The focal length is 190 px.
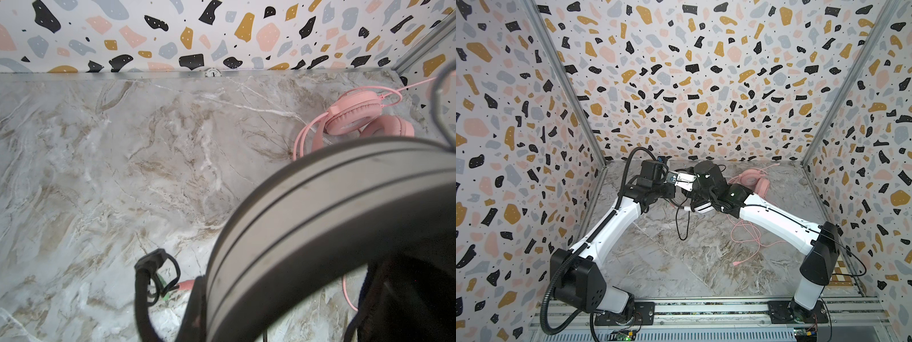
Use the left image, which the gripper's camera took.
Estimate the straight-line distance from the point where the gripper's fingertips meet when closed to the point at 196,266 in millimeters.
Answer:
222

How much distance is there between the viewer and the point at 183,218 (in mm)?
314

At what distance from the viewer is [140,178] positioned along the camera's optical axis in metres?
0.32

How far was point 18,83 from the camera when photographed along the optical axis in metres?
0.32

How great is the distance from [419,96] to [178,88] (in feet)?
2.41

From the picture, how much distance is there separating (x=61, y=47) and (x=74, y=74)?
0.04 meters

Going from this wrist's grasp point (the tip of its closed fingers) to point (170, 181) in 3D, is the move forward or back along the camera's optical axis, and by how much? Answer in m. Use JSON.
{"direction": "forward", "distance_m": 0.238}

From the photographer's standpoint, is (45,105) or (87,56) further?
(87,56)

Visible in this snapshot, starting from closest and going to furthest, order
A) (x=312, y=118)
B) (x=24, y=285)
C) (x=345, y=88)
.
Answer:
(x=24, y=285) → (x=312, y=118) → (x=345, y=88)

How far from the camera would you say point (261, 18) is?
1.341 ft

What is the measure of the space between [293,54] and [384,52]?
11.97 inches

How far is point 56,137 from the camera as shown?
0.31 metres

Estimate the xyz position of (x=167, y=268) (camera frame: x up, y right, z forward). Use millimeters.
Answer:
(-139, -93, 281)

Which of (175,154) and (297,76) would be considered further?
(297,76)

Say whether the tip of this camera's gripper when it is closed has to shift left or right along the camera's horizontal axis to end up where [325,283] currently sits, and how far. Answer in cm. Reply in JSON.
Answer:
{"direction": "right", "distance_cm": 3.2}

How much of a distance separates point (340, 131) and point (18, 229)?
0.60 metres

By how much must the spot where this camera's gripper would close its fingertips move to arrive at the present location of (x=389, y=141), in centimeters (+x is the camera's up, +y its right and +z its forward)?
(6.4, 6.2, -2.1)

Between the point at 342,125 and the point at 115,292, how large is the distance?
49.1 cm

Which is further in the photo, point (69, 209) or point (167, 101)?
point (167, 101)

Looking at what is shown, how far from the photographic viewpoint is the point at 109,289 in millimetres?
253

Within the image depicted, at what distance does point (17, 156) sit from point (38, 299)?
20.4 cm

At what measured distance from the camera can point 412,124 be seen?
1.840 ft

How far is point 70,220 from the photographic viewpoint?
269mm

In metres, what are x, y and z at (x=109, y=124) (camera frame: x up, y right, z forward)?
(0.078, -0.216, 0.339)

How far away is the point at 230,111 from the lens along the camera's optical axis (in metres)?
0.42

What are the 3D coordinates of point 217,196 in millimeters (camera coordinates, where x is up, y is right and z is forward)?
(-44, -21, 342)

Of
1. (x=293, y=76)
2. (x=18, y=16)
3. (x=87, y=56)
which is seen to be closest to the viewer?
(x=18, y=16)
